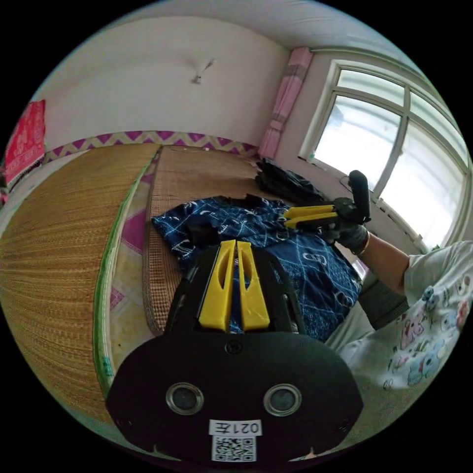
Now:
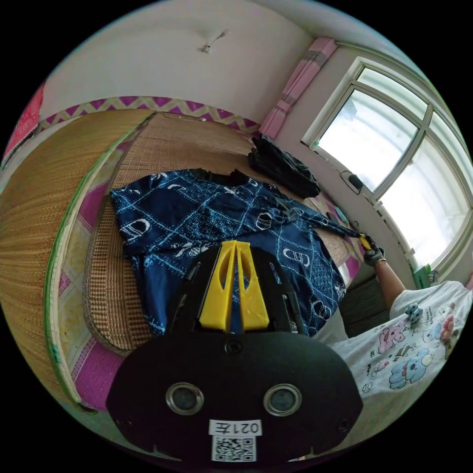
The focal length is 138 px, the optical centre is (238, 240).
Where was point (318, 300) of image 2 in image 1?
[339, 291]
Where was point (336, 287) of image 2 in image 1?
[353, 281]
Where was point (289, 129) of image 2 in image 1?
[286, 147]
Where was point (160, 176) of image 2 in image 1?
[192, 204]
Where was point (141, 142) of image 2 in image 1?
[162, 175]
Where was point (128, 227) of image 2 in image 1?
[178, 246]
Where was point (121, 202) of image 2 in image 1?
[166, 227]
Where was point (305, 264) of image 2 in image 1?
[323, 263]
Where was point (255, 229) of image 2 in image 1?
[278, 240]
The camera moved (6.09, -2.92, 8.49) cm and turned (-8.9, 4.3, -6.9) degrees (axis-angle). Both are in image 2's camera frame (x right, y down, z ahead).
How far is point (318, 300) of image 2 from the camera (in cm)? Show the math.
Match in image 1: (339, 291)
Lens distortion: too large to triangulate
Estimated depth ~ 35.9 cm
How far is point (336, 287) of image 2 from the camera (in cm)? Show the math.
Match in image 1: (353, 281)
Lens distortion: too large to triangulate
Estimated depth ~ 44.9 cm
